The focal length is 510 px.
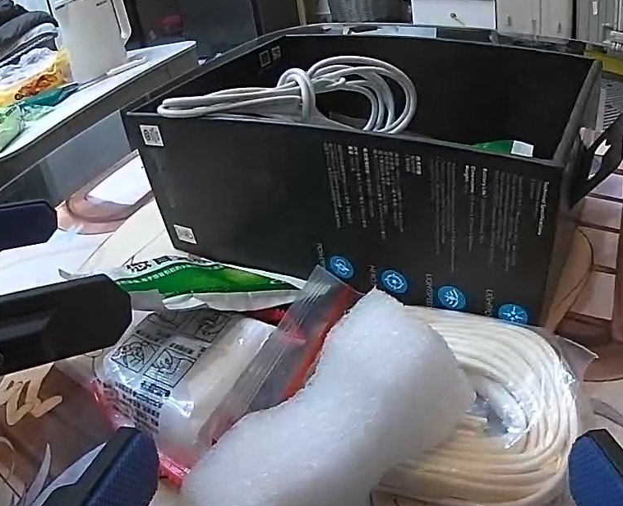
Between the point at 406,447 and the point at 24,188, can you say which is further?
the point at 24,188

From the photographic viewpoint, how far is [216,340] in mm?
157

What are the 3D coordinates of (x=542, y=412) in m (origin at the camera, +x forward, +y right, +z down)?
(0.117, 0.060, 0.041)

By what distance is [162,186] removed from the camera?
0.711ft

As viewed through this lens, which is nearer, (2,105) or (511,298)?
(511,298)

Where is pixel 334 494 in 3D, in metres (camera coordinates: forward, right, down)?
(0.102, 0.004, 0.053)

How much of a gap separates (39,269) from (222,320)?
0.512 feet

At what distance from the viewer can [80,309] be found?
0.114 metres

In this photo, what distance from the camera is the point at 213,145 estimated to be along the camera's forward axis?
182mm

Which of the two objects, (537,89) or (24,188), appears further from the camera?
(24,188)

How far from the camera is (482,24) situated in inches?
67.70

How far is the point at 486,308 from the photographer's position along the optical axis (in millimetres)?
154

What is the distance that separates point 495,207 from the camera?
131 millimetres

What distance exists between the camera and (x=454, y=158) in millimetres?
129

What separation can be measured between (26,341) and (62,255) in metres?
0.181

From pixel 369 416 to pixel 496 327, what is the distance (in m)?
0.062

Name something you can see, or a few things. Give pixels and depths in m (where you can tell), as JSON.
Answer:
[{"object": "box", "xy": [380, 202], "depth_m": 0.153}, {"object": "bagged white rope coil", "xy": [494, 425]}, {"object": "kettle", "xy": [91, 29], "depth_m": 1.005}]

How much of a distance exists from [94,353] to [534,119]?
0.725 ft
